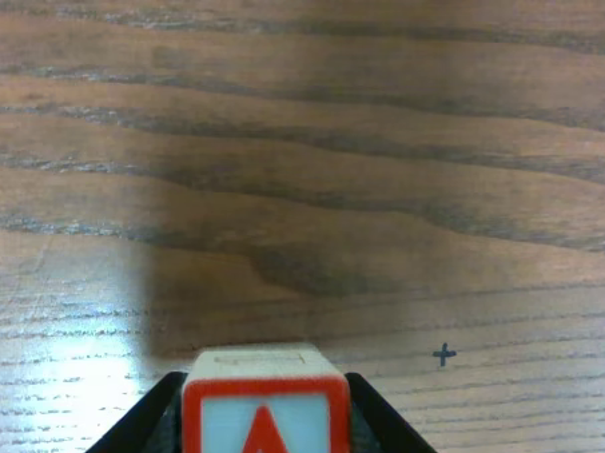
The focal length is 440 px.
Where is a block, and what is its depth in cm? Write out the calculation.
Pixel: (266, 405)
Endpoints: (183, 412), (349, 412)
Apparent size = 349 - 183 = 166 px
Actual size ≈ 3.0 cm
Depth = focal length · actual size / apparent size = 440 · 3.0 / 166 = 8.0 cm
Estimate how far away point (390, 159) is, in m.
0.10
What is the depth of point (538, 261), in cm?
11.1
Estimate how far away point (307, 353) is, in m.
0.10
